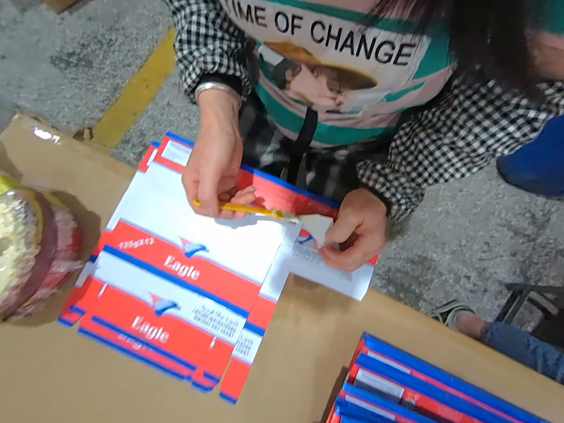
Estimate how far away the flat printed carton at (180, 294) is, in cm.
34.5
